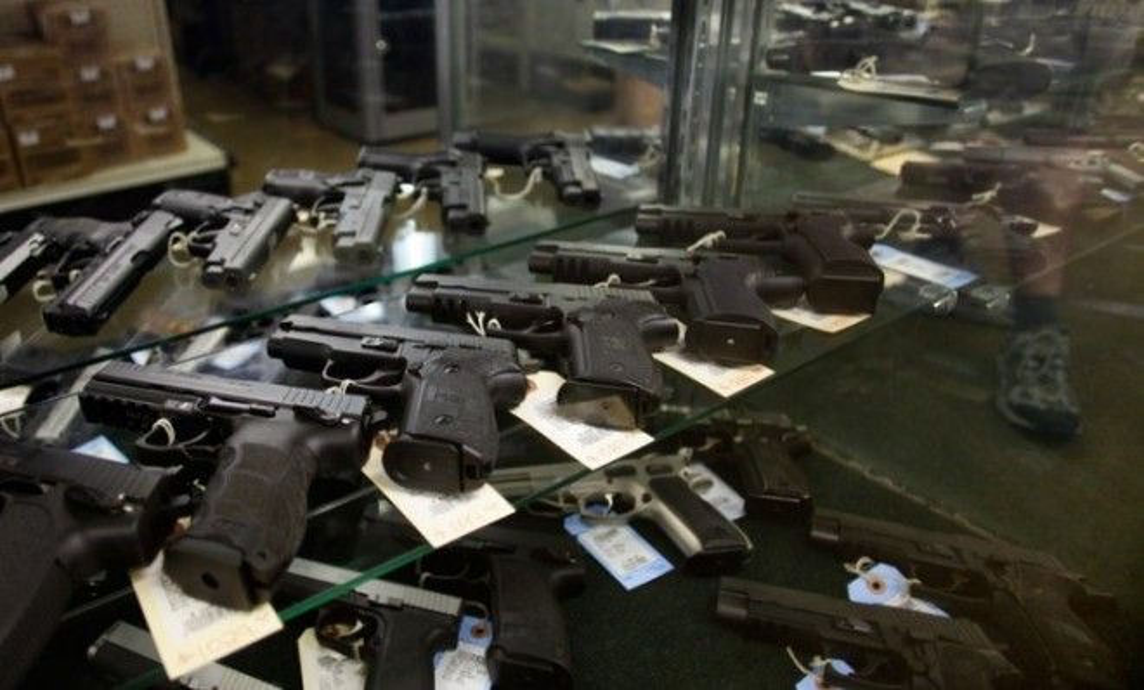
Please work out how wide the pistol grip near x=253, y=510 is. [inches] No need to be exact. around 2 in
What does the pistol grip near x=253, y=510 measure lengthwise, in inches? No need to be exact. around 4 in
